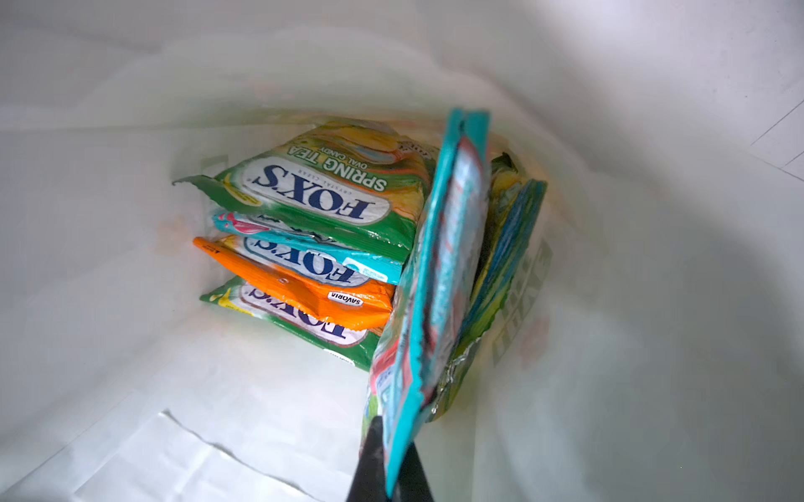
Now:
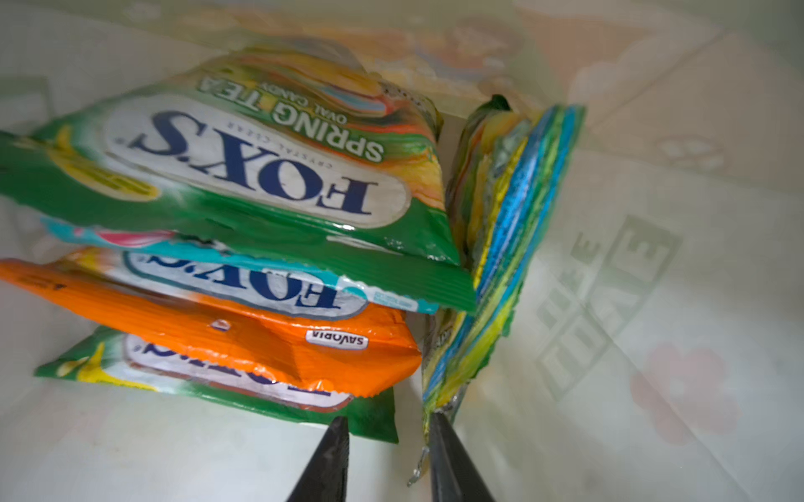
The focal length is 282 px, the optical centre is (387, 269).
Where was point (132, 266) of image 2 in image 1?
[247, 247]
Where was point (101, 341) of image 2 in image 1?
[229, 288]
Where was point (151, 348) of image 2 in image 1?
[252, 293]
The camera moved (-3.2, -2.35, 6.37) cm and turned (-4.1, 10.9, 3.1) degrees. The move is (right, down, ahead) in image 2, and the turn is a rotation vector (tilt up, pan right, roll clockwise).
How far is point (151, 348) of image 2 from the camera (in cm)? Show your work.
Match in image 1: (252, 293)
Lens distortion: small
Corrected for the turn = (252, 293) rotated by (4.1, -10.9, -3.1) degrees = (181, 284)
Shift in y = 284 - 348 = -64 px
Pixels from centre = 284 - 269 = 15 px
Depth = (focal length * move down - pixels from centre * move ahead) / shift = (282 * (-2.35) - 15 * 6.37) / (-64) = (-662.7 - 95.55) / (-64) = -758.25 / (-64) = 11.8 cm
